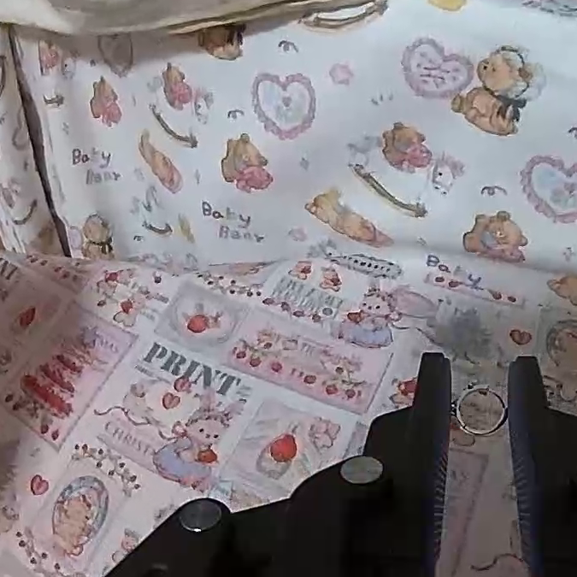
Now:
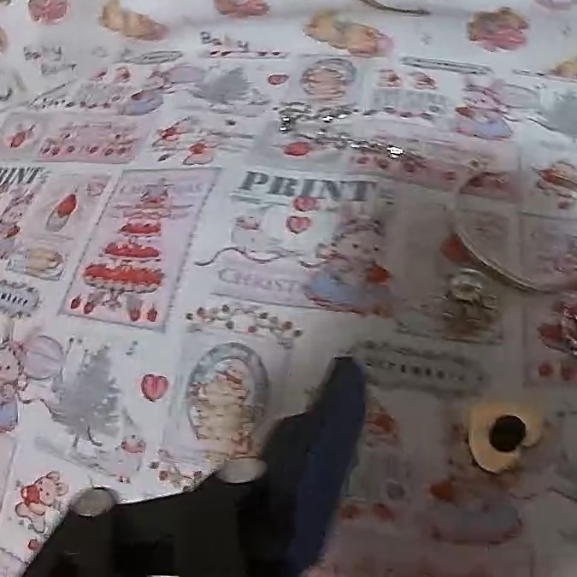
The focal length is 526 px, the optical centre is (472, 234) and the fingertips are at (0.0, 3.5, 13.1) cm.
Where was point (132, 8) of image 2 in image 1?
[356, 209]
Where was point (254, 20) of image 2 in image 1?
[499, 263]
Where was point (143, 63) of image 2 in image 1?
[354, 269]
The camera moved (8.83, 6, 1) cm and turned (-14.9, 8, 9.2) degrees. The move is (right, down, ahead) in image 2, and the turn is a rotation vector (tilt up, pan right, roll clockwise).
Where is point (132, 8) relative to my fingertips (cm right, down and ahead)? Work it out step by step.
Same point in image 1: (356, 209)
Lens distortion: too large to triangulate
Depth: about 22.5 cm
Right of the camera: about -18.6 cm
Down from the camera: about -12.4 cm
From the fingertips = (right, down, depth) - fingertips = (-18.6, -12.4, 22.5) - (0.0, 3.5, 13.1) = (-18.6, -15.9, 9.4) cm
Is that point where the fingertips would close? no
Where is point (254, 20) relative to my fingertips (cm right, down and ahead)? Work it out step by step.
Same point in image 1: (499, 263)
Lens distortion: too large to triangulate
Depth: about 23.8 cm
Right of the camera: about -11.2 cm
Down from the camera: about -11.0 cm
From the fingertips = (right, down, depth) - fingertips = (-11.2, -11.0, 23.8) - (0.0, 3.5, 13.1) = (-11.2, -14.5, 10.7) cm
Is that point where the fingertips would close? no
